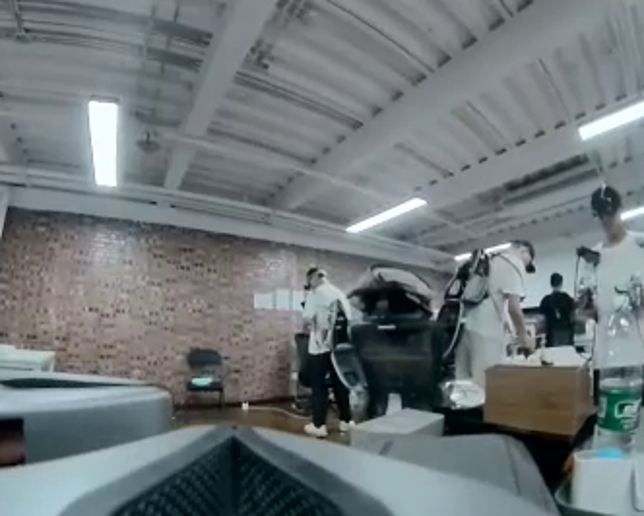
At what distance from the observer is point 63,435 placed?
7.0 cm

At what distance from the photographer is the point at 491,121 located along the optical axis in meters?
2.907

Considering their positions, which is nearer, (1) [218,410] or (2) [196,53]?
(2) [196,53]

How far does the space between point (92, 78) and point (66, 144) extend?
1088 mm

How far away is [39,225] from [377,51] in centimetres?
374.4

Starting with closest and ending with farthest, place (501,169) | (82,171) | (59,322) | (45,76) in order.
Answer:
(45,76) < (59,322) < (82,171) < (501,169)

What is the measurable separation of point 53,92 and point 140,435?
2.947m

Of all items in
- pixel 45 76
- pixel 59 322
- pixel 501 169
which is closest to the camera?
pixel 45 76

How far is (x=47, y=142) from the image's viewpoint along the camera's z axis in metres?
2.084

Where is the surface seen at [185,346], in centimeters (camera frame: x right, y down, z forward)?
(-160.0, 107.5, 313.6)

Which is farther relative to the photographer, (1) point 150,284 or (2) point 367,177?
(2) point 367,177

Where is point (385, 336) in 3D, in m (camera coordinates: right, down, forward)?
(0.330, 0.395, 1.507)

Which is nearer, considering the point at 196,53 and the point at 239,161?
the point at 196,53

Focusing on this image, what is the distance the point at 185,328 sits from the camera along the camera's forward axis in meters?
3.177

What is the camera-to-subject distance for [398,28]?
1.832 m

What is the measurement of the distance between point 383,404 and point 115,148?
2.480 meters

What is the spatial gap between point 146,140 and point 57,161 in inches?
68.03

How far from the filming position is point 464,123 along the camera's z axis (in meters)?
2.942

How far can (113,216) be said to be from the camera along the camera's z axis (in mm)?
2812

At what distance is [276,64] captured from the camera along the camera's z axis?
6.643 feet

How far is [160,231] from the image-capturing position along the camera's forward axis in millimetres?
3201

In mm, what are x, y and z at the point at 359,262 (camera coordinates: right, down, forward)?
(668, 82, 5280)

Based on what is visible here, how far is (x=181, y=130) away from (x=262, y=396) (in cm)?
336.9
